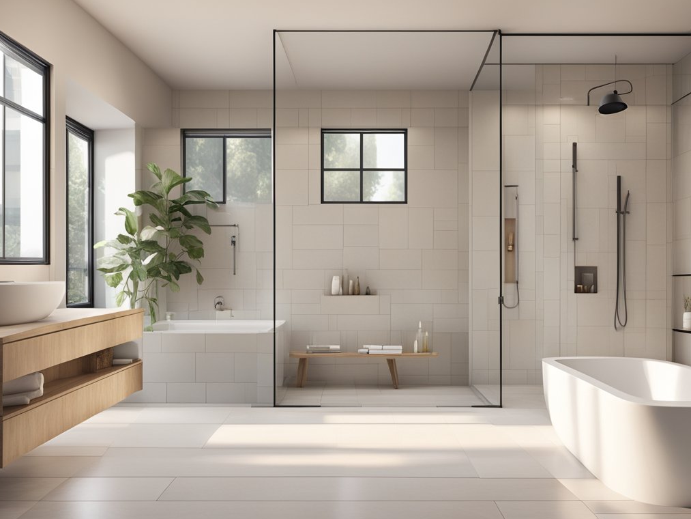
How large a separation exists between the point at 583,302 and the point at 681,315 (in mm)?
662

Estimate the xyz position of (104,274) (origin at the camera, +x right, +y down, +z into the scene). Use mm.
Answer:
(-2252, 143, 5959)

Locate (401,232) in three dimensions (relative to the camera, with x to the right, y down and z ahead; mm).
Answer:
(537, -258, 6075)

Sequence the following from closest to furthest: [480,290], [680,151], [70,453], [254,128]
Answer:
[70,453], [680,151], [480,290], [254,128]

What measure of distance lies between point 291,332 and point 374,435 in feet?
5.12

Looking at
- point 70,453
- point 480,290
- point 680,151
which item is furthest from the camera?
point 480,290

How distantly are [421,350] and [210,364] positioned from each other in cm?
187

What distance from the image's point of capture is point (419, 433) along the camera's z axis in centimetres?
434

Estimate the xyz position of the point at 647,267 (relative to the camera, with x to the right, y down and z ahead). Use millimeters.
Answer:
(2241, 58, 4686)

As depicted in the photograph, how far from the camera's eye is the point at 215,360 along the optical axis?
532 centimetres

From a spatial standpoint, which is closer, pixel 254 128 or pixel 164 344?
pixel 164 344

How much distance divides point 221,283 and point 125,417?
6.51 ft

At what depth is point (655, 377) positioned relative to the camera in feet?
14.4

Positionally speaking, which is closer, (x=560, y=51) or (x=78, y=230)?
(x=560, y=51)

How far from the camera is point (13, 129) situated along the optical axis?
400cm

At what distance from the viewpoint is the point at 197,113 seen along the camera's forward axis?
6.60 metres

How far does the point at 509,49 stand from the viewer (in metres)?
5.10

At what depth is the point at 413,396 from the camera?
17.9 feet

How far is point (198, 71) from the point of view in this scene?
6064mm

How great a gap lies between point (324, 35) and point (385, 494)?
3506mm

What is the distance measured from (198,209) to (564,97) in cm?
370

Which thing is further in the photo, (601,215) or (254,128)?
(254,128)

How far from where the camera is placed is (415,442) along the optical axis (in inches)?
161
